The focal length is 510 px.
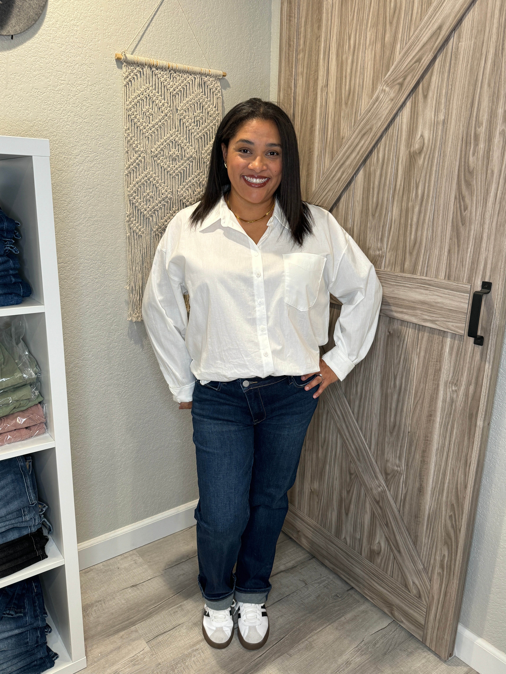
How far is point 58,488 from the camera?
4.72 feet

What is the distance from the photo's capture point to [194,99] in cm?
181

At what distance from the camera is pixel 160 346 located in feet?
5.49

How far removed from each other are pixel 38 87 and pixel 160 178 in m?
0.46

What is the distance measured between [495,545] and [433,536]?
18 centimetres

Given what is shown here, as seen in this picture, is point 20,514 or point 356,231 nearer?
point 20,514

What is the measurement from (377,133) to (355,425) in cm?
99

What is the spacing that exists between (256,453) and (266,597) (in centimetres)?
55

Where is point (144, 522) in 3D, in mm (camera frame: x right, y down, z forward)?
(-449, 774, 2127)

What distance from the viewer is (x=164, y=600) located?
1849 mm

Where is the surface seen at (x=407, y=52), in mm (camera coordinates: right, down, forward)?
(449, -827, 1486)

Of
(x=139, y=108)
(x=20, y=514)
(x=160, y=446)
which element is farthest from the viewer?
(x=160, y=446)

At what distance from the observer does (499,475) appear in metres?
1.48

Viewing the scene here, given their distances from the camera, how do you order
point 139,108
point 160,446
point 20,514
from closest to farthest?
point 20,514
point 139,108
point 160,446

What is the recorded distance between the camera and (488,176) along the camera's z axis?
1.34 metres

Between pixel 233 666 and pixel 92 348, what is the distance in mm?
1140

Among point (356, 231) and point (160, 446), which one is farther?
point (160, 446)

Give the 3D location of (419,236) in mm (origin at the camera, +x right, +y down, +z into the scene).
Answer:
(500, -301, 1535)

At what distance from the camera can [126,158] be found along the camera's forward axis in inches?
67.8

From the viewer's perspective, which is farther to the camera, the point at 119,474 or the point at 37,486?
the point at 119,474

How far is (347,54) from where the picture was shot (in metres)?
1.67

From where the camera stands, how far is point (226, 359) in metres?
1.50

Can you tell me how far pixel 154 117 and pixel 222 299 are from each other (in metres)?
0.74
